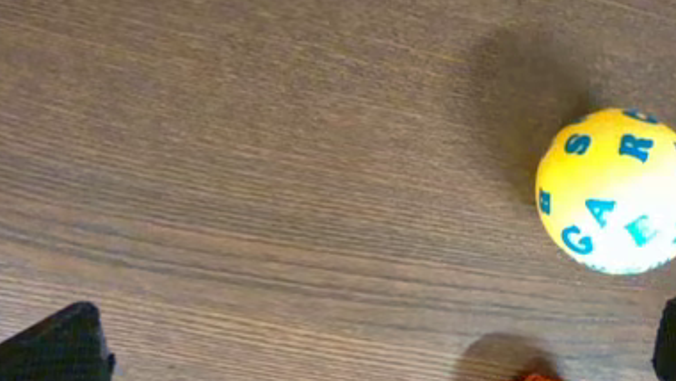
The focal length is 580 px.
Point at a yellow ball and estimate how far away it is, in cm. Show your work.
Location: (621, 186)
Edges: (575, 259), (664, 126)
Apparent size = √((664 − 575)² + (259 − 126)²) = 160 px
Real size ≈ 6.2 cm
Distance from the camera = focal length × real size / apparent size = 580 × 6.2 / 160 = 22.5 cm
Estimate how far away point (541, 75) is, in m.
0.28
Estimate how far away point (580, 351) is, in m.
0.27
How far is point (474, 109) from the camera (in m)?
0.27
